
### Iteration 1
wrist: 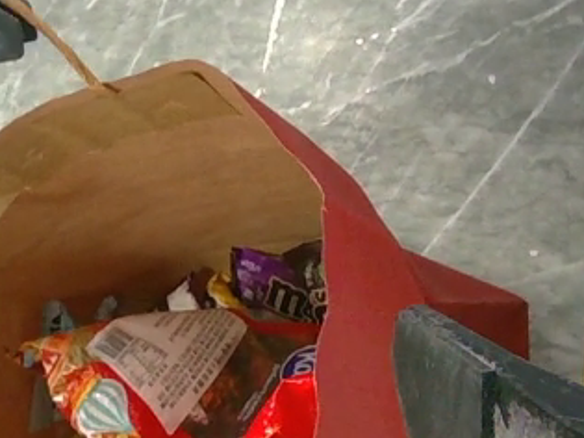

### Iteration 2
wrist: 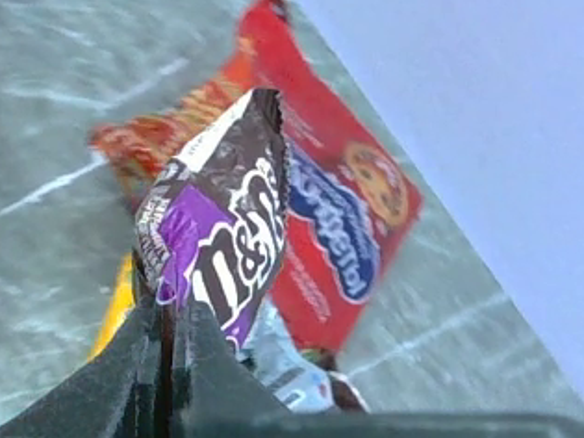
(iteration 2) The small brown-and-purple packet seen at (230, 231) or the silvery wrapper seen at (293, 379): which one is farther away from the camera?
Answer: the silvery wrapper
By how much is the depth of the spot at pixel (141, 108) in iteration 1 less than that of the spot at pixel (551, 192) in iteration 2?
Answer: 329 millimeters
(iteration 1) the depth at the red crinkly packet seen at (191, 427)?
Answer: ~349 millimeters
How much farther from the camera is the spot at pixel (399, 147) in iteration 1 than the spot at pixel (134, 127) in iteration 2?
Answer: 80 millimeters
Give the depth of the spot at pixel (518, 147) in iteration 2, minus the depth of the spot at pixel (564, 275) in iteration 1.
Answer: 191 millimeters
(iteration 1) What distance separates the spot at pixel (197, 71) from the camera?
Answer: ~259 millimeters
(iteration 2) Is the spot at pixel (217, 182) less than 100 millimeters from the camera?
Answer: no
